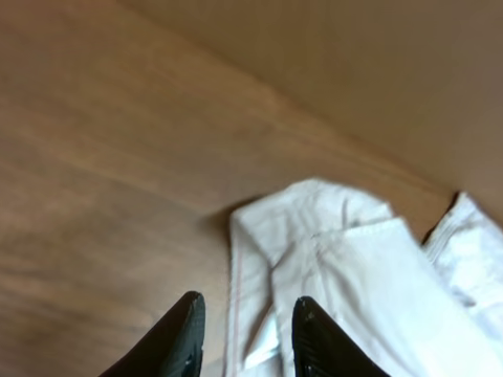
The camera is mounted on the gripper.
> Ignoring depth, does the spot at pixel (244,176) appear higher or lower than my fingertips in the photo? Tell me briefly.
In the photo, the spot at pixel (244,176) appears higher than the fingertips.
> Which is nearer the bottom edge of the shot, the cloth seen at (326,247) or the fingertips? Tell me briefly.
The fingertips are closer to the bottom edge than the cloth seen at (326,247).
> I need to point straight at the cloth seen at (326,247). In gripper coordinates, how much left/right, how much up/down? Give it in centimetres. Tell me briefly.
Go 7.1 centimetres to the right and 11.9 centimetres down.
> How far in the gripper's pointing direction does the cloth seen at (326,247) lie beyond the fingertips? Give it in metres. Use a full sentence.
The forward offset of the cloth seen at (326,247) from the gripper's fingertips along the gripper's pointing direction is 0.195 metres.
